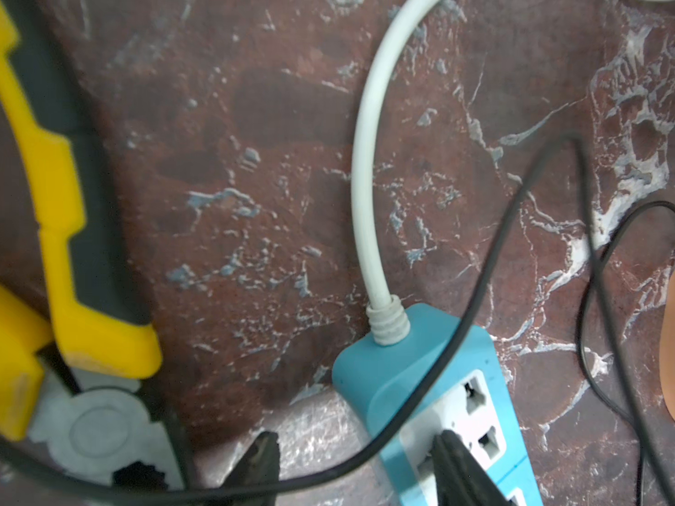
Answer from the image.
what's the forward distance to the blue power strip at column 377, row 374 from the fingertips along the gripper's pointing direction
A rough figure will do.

1 centimeter or so.

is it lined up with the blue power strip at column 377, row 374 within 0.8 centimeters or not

nope

